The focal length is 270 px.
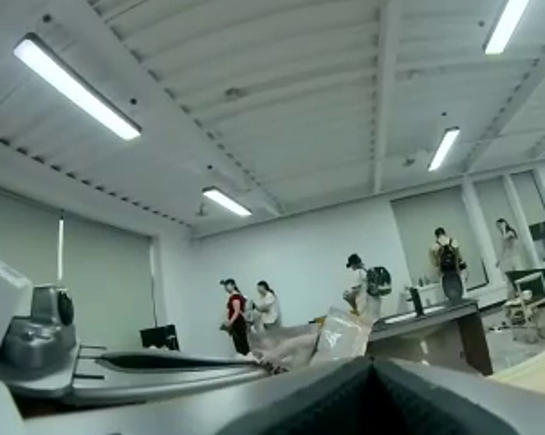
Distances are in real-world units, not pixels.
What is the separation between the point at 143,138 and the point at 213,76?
111.7 cm

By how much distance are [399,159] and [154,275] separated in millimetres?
4460

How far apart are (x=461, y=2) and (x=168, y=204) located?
458.9cm

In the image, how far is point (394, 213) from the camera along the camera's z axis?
4348 millimetres

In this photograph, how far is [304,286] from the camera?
448.0 cm

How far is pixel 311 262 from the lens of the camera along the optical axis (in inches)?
178.82

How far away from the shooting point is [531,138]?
313.0 cm

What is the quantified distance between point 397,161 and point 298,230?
2.04 meters

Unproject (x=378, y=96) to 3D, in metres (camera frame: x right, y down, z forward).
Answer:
(0.977, -1.226, 2.447)

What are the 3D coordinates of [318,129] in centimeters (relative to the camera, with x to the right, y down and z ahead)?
(49.5, -103.2, 309.6)

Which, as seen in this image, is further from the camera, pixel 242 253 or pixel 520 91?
pixel 242 253

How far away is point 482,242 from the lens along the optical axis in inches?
142.08

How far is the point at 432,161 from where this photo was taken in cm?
342.6

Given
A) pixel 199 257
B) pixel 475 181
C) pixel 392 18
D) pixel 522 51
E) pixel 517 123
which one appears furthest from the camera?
pixel 199 257

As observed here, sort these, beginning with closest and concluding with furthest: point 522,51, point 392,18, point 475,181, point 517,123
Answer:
point 392,18
point 522,51
point 517,123
point 475,181

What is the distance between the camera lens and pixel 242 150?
3.38 meters

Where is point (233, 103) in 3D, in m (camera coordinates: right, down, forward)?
(-0.398, -1.054, 2.580)

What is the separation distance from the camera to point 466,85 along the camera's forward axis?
2.33 metres

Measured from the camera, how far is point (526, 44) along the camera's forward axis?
5.390ft

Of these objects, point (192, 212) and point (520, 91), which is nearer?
point (520, 91)

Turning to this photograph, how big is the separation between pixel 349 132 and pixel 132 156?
8.323ft

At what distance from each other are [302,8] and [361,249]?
3.58 m

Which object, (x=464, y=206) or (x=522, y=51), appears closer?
(x=522, y=51)
